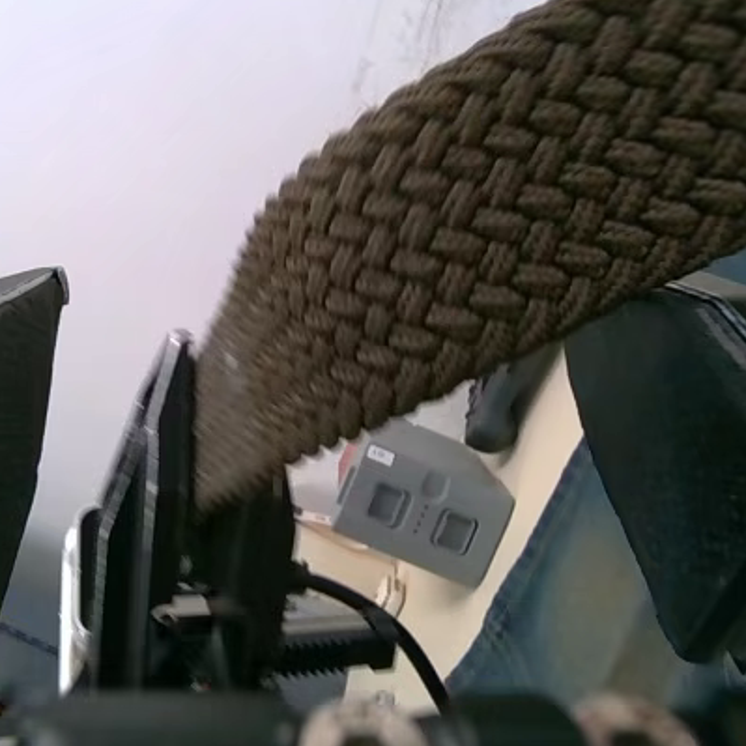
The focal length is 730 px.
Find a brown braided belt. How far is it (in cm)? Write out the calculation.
Pixel: (668, 111)
Opposite edges: (467, 52), (599, 313)
Size in pixels = √((599 - 467)² + (313 - 52)²) = 292 px
Physical size ≈ 2.7 cm
Distance from the camera = focal length · physical size / size in pixels = 730 · 2.7 / 292 = 6.8 cm
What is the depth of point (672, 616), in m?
0.075
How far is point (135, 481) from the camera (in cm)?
13.6
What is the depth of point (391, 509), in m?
0.593
